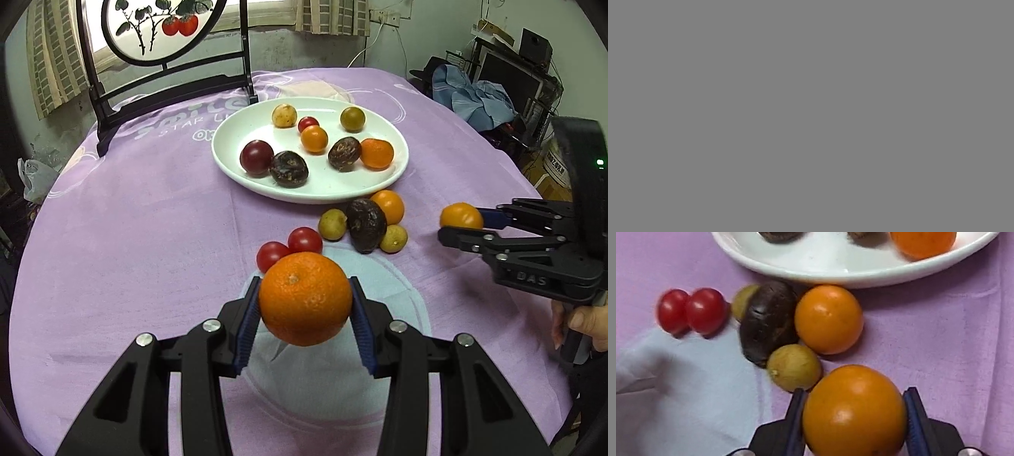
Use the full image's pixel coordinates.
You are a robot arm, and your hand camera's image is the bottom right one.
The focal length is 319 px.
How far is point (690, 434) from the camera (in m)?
0.154
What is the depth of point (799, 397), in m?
0.113
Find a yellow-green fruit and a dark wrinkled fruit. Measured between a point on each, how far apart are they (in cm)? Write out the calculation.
Yellow-green fruit: pixel (793, 367), depth ≈ 15.3 cm
Dark wrinkled fruit: pixel (769, 321), depth ≈ 15.8 cm
Difference in the image plane ≈ 2.6 cm
Depth difference = 15.8 - 15.3 = 0.5 cm
Total distance = √(difference in the image plane² + depth difference²) = √(2.6² + 0.5²) = 2.6 cm
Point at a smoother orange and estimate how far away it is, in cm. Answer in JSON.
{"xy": [855, 420], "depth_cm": 9.6}
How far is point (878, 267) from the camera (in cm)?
21.0
